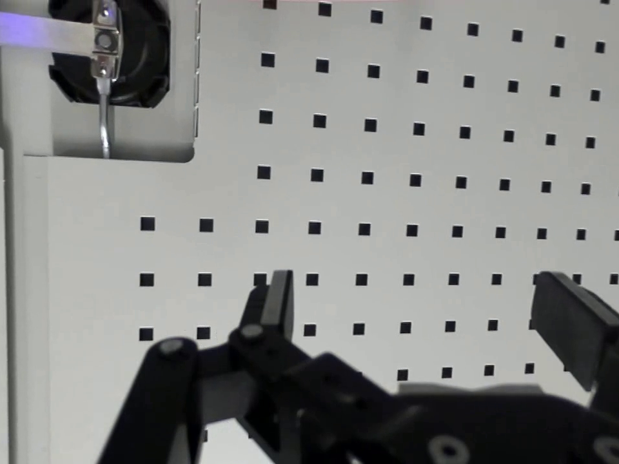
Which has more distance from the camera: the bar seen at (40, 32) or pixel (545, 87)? Pixel (545, 87)
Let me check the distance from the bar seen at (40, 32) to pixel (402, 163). 253 mm
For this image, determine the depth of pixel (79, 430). 312 mm
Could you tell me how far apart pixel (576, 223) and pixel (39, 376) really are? 435 mm
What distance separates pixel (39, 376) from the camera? 307 mm
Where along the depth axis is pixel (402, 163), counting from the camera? 336 mm
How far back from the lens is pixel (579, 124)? 368 mm
